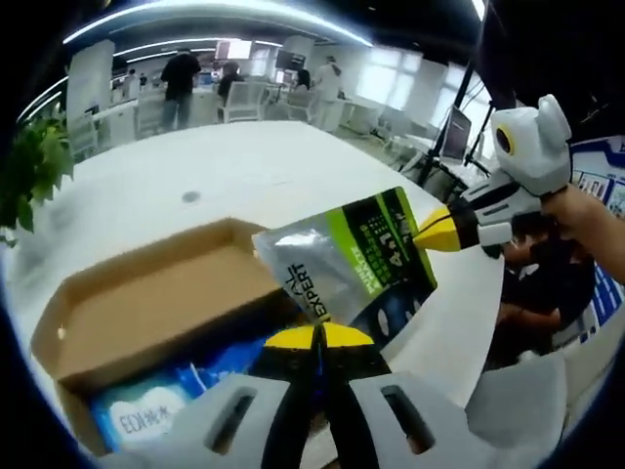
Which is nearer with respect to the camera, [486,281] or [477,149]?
[486,281]

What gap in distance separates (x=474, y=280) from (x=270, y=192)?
502mm

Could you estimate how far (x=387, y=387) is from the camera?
0.167ft

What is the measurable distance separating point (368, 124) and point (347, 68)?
6.136 ft

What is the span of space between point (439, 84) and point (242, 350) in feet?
17.091

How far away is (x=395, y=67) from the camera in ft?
11.511

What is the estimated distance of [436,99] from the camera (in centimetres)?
329.8

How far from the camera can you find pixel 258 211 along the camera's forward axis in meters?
0.376

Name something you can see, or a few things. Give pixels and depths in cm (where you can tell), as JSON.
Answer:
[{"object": "blue-and-white packet", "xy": [146, 415]}, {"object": "white tabletop", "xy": [244, 176], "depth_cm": 46.2}, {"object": "open box", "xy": [146, 312]}, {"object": "green-and-silver pouch", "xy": [351, 259], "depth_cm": 15.2}]

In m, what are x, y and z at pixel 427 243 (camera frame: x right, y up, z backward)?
(0.101, -0.010, -0.176)

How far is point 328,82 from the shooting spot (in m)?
2.842

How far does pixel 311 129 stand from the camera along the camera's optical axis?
3.090ft

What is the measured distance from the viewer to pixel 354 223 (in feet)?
0.546

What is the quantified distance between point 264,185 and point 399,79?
16.833 ft

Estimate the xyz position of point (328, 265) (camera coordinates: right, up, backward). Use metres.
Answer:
(0.006, -0.022, -0.141)

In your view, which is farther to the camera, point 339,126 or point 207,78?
point 339,126

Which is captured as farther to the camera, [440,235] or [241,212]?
[241,212]

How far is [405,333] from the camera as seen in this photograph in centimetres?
25.0
